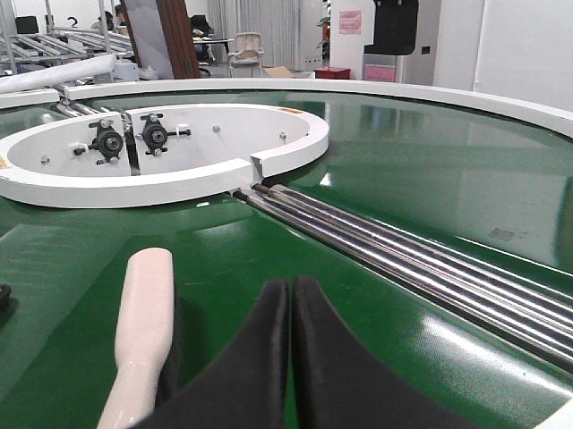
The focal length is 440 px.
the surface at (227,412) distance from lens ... 61 millimetres
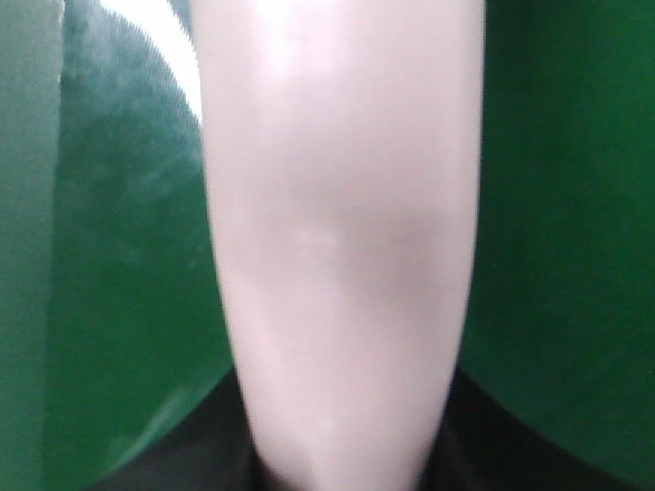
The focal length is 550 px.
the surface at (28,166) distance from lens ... 215 millimetres
